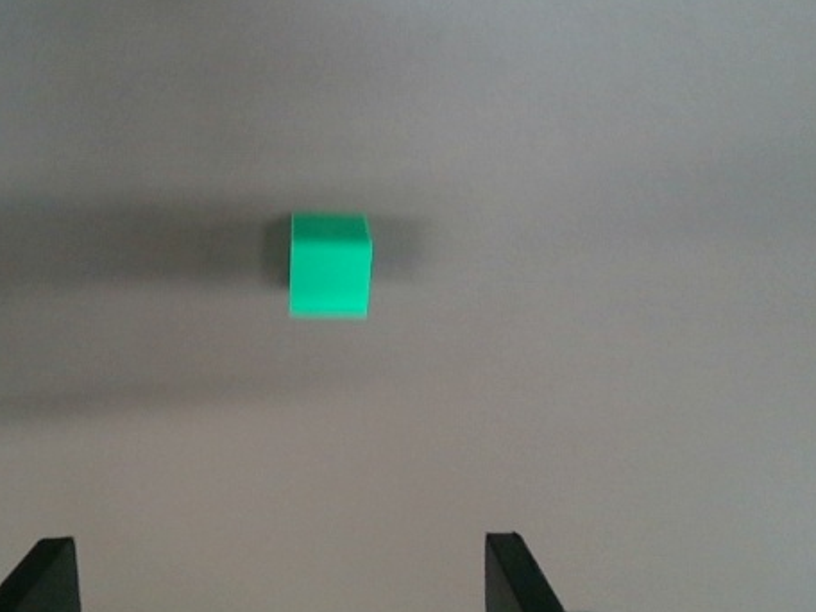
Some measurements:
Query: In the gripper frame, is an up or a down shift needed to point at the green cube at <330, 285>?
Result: up
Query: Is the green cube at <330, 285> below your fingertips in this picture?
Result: no
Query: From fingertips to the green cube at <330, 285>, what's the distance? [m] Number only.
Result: 0.156
